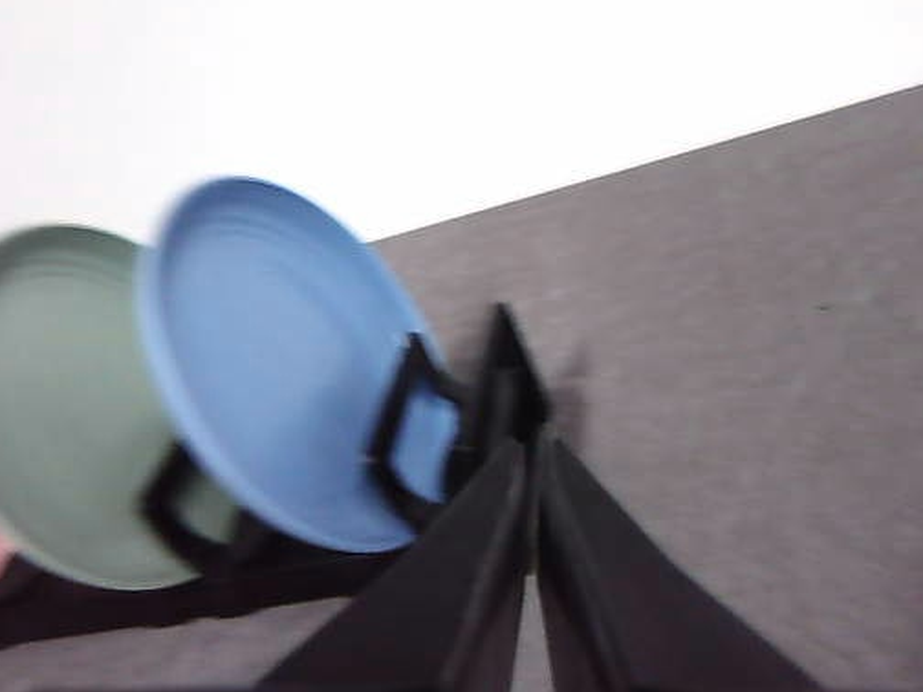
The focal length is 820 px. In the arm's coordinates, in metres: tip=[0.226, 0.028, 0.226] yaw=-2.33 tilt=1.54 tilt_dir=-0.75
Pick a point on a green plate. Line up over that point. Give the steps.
Green plate: at (46, 401)
Going straight down, the gripper lands: below the picture
Offset right in the picture ~ -0.272 m
Offset up in the picture ~ 0.249 m
Picture right, in the arm's axes = (cos(yaw), sin(yaw)) = (cos(-2.33), sin(-2.33)) = (-0.688, -0.725)
Picture up, in the arm's axes = (-sin(yaw), cos(yaw)) = (0.725, -0.688)
Move = offset right * picture right + offset up * picture up = -0.272 * (-0.688, -0.725) + 0.249 * (0.725, -0.688) = (0.368, 0.026) m
Goal = tip + move = (0.226, 0.028) + (0.368, 0.026) = (0.594, 0.054) m
Distance to move = sqrt(0.368**2 + 0.026**2) = 0.369 m
Lined up to begin with (within 0.02 m)? 0.369 >= 0.02, so no
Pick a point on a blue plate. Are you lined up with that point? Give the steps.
Blue plate: at (284, 354)
Going straight down, the gripper lands: below the picture
Offset right in the picture ~ -0.158 m
Offset up in the picture ~ 0.261 m
Picture right, in the arm's axes = (cos(yaw), sin(yaw)) = (cos(-2.33), sin(-2.33)) = (-0.688, -0.725)
Picture up, in the arm's axes = (-sin(yaw), cos(yaw)) = (0.725, -0.688)
Move = offset right * picture right + offset up * picture up = -0.158 * (-0.688, -0.725) + 0.261 * (0.725, -0.688) = (0.298, -0.065) m
Goal = tip + move = (0.226, 0.028) + (0.298, -0.065) = (0.524, -0.037) m
Distance to move = sqrt(0.298**2 + (-0.065)**2) = 0.305 m
Lined up (within 0.02 m)? 0.305 >= 0.02, so no
